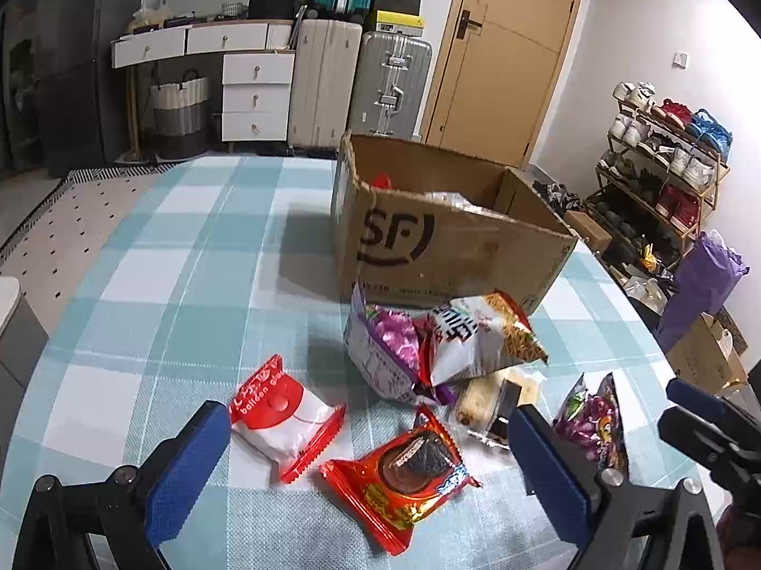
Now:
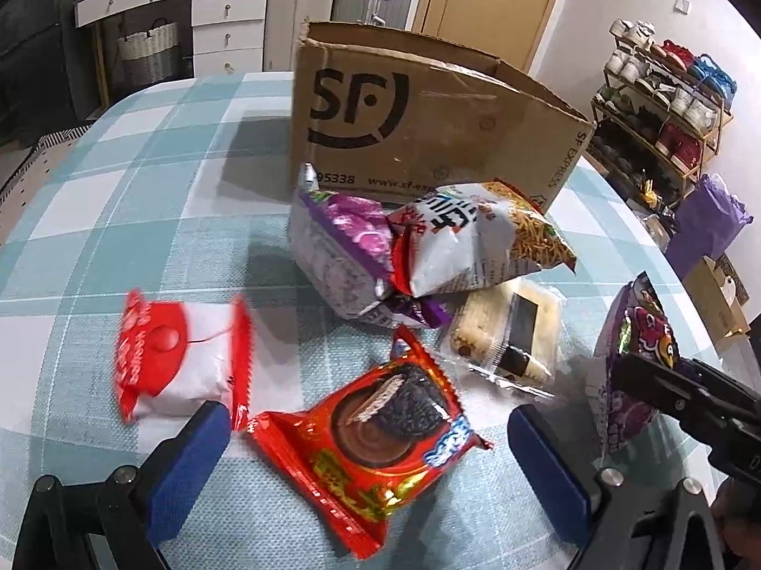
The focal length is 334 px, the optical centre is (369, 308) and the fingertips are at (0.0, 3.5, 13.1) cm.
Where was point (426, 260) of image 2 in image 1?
[441, 360]
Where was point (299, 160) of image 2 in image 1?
[350, 275]
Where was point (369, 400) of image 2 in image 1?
[402, 453]
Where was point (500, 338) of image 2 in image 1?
[491, 412]
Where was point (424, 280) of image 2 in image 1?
[439, 374]
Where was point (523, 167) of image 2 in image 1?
[518, 275]
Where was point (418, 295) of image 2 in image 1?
[435, 384]
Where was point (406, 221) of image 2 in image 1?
[428, 329]
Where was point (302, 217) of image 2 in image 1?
[360, 331]
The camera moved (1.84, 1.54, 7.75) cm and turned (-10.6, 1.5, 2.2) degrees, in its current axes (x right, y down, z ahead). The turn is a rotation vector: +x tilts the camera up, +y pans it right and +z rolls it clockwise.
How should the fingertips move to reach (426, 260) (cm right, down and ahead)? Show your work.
In image 1: (441, 360)
Lens distortion: too large to triangulate
Depth ≈ 15.6 cm
Right of the camera = (x - centre x) * depth / focal length = (426 - 369) * 15.6 / 334 = 2.7 cm
Down from the camera = (y - centre y) * depth / focal length = (260 - 308) * 15.6 / 334 = -2.2 cm
From the fingertips = (right, down, depth) - fingertips = (2.7, -2.2, 15.6) - (0.0, 3.5, 13.1) = (2.7, -5.7, 2.5) cm
Between the fingers? no
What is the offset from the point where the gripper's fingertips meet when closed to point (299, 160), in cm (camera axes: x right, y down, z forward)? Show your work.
In image 1: (350, 275)
Lens distortion: too large to triangulate
Depth ≈ 20.6 cm
Right of the camera ≈ -4.7 cm
Down from the camera ≈ -10.0 cm
From the fingertips = (right, down, depth) - fingertips = (-4.7, -10.0, 20.6) - (0.0, 3.5, 13.1) = (-4.7, -13.5, 7.5) cm
Between the fingers? no
